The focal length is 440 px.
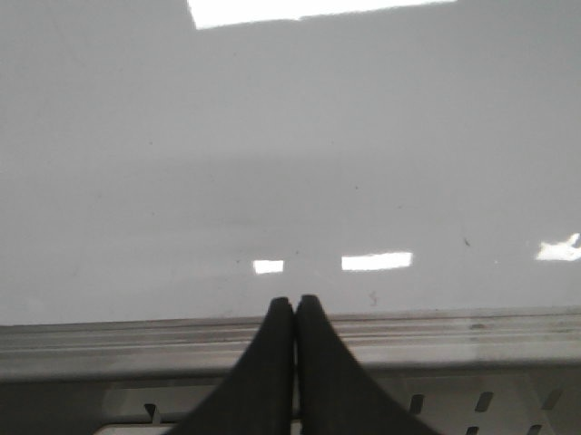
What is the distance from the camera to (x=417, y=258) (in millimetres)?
168

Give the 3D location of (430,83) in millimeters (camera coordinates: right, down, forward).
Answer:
(52, -47, 170)

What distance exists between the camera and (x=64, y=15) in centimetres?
17.5

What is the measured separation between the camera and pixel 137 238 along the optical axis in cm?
17.0

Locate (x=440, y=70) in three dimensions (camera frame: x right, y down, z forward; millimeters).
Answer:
(56, -53, 170)

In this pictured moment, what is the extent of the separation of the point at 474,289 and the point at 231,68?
12.4 cm

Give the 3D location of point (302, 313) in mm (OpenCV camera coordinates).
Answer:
(2, 24, 101)

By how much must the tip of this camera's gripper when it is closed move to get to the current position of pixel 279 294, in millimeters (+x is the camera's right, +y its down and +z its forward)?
(-6, 1, 52)

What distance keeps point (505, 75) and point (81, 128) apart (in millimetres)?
163

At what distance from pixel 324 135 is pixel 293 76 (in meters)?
0.03

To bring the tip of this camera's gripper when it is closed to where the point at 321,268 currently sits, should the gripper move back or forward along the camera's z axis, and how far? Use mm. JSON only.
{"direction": "forward", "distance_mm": 51}

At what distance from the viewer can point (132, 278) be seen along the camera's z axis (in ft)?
0.56

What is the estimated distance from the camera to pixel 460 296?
166mm

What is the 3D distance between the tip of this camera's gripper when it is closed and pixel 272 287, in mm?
52

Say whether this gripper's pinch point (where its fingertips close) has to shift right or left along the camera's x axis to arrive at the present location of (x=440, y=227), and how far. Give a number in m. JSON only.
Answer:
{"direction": "right", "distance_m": 0.055}

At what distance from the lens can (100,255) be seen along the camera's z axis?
170 mm

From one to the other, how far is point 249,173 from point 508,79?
105 mm

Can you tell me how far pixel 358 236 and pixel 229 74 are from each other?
0.08 meters

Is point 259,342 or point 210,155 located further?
point 210,155

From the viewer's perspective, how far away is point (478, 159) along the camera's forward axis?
169 mm

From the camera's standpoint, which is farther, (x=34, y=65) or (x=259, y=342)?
(x=34, y=65)

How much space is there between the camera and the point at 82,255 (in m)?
0.17

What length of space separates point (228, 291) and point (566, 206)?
13.1 cm

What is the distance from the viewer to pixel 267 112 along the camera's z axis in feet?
0.56

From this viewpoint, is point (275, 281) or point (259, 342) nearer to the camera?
point (259, 342)
